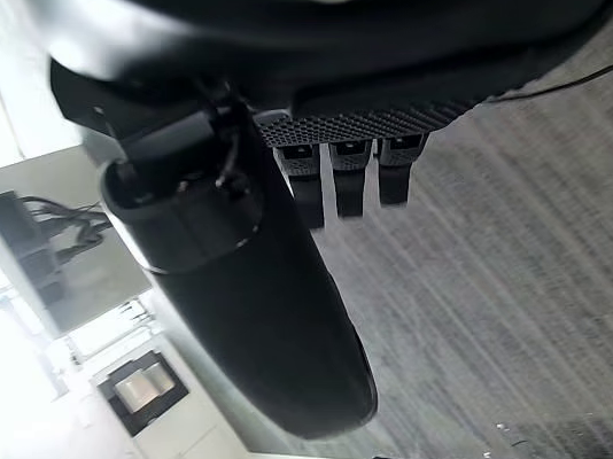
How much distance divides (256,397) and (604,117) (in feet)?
2.33

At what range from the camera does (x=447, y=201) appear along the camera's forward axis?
79.1cm

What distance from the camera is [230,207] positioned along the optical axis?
6.2cm

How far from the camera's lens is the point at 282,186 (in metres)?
0.07

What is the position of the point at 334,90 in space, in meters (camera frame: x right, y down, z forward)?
(0.005, -0.025, 0.065)

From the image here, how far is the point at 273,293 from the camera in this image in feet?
0.23

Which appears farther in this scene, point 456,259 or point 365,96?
point 456,259

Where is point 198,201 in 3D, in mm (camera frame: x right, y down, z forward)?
(-18, -5, 60)

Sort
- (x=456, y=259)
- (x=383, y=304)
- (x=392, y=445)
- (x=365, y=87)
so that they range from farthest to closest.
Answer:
1. (x=392, y=445)
2. (x=383, y=304)
3. (x=456, y=259)
4. (x=365, y=87)

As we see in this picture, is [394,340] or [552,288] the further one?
[394,340]

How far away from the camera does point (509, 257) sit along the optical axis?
2.453ft

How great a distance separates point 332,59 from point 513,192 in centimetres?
75.5

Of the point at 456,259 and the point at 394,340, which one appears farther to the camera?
the point at 394,340

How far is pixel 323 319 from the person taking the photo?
7.6 centimetres

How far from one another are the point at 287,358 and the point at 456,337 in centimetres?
98.6

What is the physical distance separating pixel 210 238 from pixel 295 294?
2.1 cm

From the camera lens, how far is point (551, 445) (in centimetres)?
85.2

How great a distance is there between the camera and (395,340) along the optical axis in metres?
1.11

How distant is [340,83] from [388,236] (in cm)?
90.7

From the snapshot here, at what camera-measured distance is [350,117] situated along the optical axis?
87mm

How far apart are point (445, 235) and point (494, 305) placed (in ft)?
0.67

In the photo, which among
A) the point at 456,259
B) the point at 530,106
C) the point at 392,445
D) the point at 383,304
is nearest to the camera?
the point at 530,106

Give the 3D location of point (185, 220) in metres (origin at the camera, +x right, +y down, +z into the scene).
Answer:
(-0.021, -0.001, 0.060)
